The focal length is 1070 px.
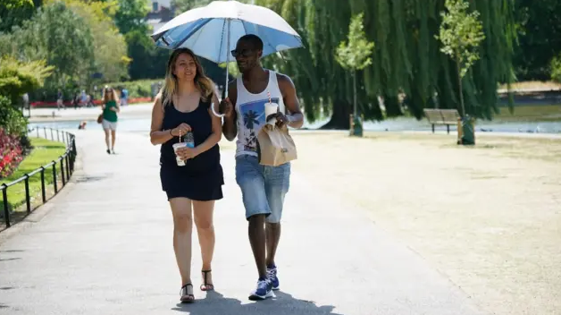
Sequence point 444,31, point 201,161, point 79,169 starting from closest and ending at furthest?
point 201,161, point 79,169, point 444,31

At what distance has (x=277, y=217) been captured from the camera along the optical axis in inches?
309

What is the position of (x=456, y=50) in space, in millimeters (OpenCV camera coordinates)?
(5307, -3227, 32438)

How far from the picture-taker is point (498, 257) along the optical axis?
959cm

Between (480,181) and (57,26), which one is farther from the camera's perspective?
(57,26)

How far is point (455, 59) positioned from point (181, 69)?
29.7m

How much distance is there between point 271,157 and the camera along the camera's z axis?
751cm

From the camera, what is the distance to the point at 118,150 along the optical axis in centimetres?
2907

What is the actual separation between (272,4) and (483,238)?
3272cm

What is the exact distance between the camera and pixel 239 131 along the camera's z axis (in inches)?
302

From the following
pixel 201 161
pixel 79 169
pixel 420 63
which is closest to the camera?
pixel 201 161

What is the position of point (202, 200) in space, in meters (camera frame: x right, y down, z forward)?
(-0.57, 0.31, 7.76)

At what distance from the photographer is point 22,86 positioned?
30.6 m

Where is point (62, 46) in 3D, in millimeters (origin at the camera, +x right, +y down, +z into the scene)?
(-14978, -7658, 73853)

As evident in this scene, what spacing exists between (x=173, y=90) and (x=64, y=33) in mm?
67994

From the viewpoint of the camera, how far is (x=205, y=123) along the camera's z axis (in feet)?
25.3

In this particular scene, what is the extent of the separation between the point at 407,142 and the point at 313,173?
10.6 m

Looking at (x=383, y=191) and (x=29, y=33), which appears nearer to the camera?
(x=383, y=191)

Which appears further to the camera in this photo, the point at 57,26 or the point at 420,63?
the point at 57,26

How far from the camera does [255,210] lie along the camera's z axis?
7571 mm

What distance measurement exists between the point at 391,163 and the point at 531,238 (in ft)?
37.7

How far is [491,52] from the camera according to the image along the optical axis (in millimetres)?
38720

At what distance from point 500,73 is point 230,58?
3166 cm
